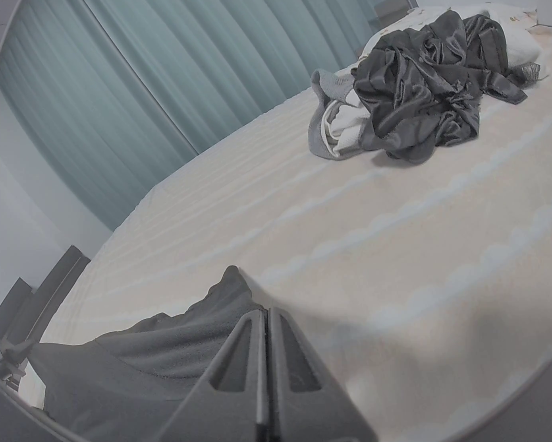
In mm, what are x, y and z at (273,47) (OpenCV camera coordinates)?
(-2, -1099, 1053)

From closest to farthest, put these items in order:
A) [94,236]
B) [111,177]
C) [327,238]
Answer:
1. [327,238]
2. [111,177]
3. [94,236]

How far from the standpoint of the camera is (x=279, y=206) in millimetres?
282

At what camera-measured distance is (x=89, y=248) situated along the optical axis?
5.882ft

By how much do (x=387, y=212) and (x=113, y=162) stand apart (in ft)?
7.053

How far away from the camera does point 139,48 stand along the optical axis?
95.5 cm

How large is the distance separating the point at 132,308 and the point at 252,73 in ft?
4.658

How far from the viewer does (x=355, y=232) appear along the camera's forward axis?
186 mm

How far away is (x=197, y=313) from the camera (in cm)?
18.9

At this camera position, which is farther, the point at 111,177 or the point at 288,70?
the point at 111,177

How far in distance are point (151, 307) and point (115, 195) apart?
2143 mm

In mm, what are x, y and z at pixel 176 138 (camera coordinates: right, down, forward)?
(-779, -639, 1419)

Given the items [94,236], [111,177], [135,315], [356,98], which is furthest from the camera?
[94,236]

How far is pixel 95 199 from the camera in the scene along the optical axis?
5.836ft

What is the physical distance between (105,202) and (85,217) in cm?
36.6

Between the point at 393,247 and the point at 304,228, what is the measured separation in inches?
3.84

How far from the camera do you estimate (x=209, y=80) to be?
1163 millimetres

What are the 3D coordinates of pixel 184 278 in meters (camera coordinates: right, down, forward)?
(-0.131, 0.085, 0.277)

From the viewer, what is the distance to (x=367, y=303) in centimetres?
13.6

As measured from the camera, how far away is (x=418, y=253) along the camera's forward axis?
0.139 meters

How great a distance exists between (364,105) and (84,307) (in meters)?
0.788

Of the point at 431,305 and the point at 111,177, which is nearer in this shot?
the point at 431,305

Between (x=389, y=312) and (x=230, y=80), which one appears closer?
(x=389, y=312)
